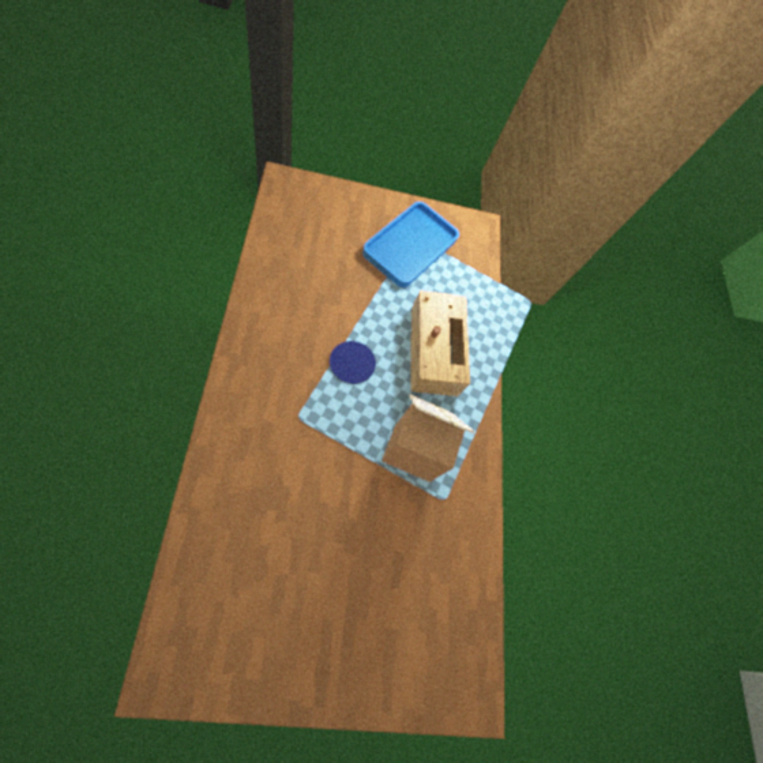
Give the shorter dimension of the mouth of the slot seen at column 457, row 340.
~0.030 metres
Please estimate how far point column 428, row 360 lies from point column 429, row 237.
~0.354 metres
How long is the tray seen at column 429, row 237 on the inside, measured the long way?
~0.201 metres
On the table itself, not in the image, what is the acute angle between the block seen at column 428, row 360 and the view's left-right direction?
~88 deg
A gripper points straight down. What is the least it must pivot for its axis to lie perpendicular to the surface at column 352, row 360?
~0 deg
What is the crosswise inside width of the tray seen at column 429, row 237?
~0.121 metres
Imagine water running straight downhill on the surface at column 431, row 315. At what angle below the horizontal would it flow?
~0 deg
